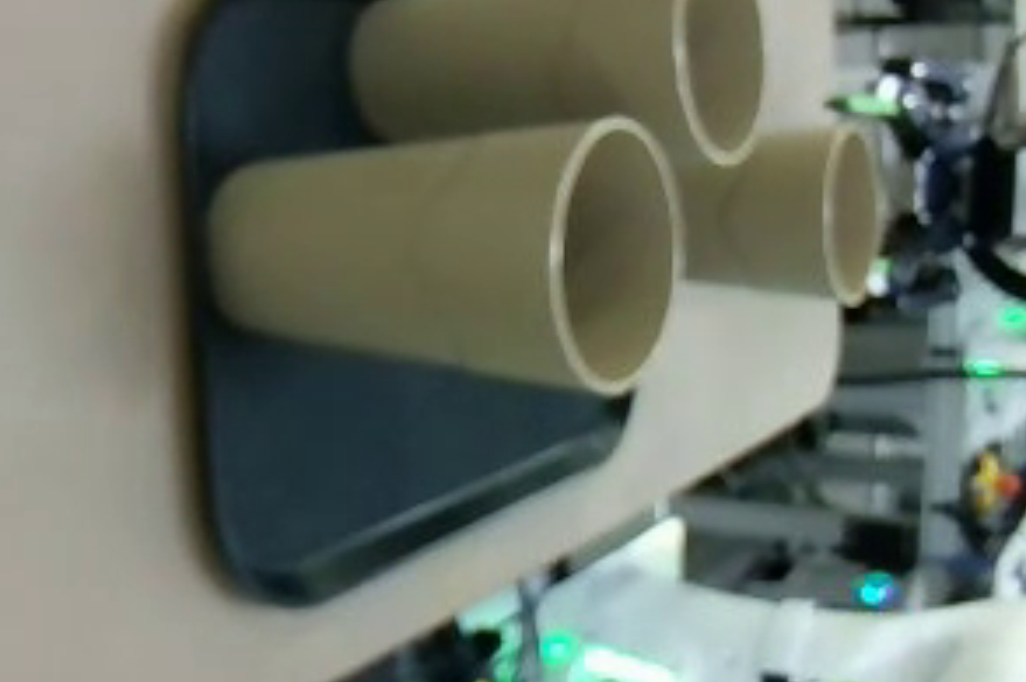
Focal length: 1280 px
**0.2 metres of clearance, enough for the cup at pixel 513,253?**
Yes

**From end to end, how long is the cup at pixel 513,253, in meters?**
Approximately 0.166 metres

